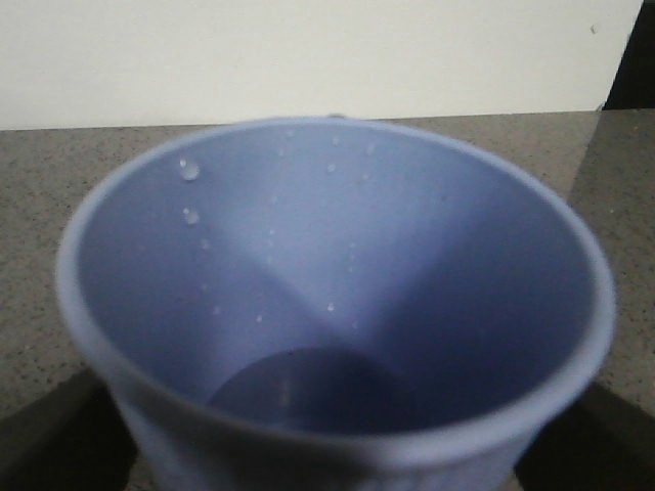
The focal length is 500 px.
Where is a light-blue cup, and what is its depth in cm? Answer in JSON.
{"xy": [312, 304], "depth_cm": 13.4}
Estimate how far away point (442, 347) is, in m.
0.118
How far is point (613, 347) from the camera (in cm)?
21.9
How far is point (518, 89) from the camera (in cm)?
40.6
